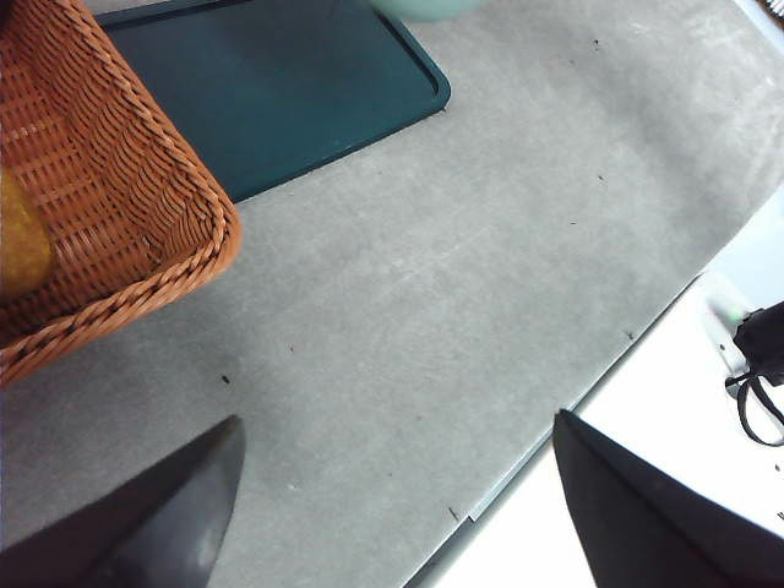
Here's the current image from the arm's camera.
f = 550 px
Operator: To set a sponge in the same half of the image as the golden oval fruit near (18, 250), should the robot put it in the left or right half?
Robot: Left
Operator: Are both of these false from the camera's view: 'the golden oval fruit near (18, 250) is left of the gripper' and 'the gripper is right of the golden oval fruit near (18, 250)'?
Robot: No
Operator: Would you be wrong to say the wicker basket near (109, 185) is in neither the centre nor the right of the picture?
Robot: No
